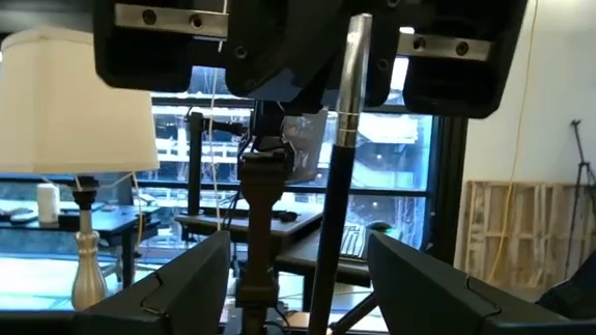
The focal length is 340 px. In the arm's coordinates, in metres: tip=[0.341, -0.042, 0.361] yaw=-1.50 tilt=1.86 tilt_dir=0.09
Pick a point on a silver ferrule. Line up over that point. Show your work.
Silver ferrule: at (358, 49)
Going straight down, the gripper lands at: (298, 246)
Gap right in the picture ≈ 0.008 m
Gap up in the picture ≈ -0.022 m, ignoring height (the point only appears above the landing spot because of the viewpoint)
Picture right, in the arm's axes = (cos(yaw), sin(yaw)) = (cos(-1.50), sin(-1.50)) = (0.071, -0.997)
Picture up, in the arm's axes = (-sin(yaw), cos(yaw)) = (0.997, 0.071)
Move = gap right · picture right + gap up · picture up = 0.008 · (0.071, -0.997) + (-0.022) · (0.997, 0.071) = (-0.021, -0.010) m
Target = tip + move = (0.341, -0.042) + (-0.021, -0.010) = (0.320, -0.052) m
Length of the move = √((-0.021)² + (-0.010)²) = 0.023 m
Lined up before the move (within 0.02 m)? 0.023 ≥ 0.02, so no
